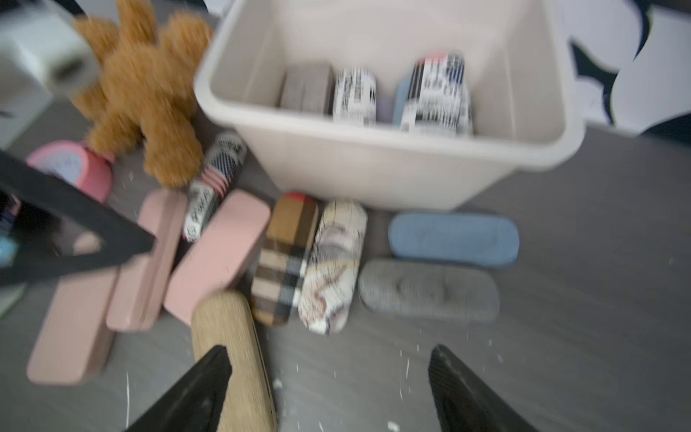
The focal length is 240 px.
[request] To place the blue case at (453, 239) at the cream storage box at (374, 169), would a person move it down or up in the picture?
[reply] up
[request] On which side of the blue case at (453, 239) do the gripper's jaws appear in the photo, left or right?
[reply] left
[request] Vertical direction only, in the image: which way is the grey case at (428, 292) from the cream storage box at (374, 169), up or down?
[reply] down
